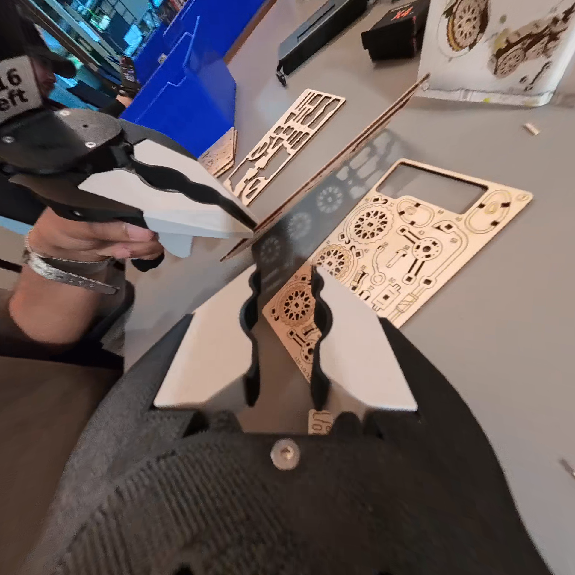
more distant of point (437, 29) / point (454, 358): point (437, 29)
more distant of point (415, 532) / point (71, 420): point (71, 420)
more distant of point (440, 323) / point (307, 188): point (307, 188)
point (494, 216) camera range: 136 mm
